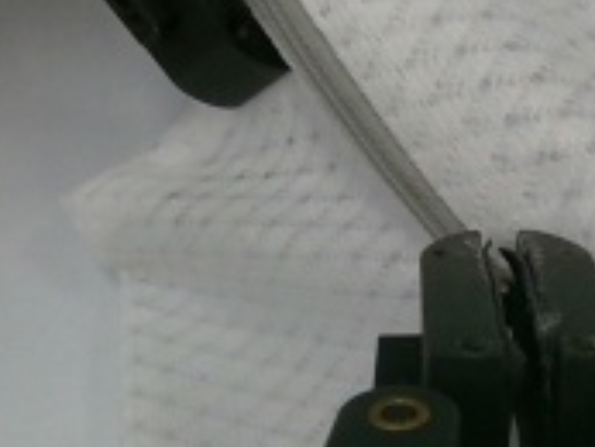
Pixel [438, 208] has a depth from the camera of 108 millimetres.
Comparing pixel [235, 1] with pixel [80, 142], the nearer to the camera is pixel [235, 1].
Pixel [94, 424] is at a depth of 163 millimetres.
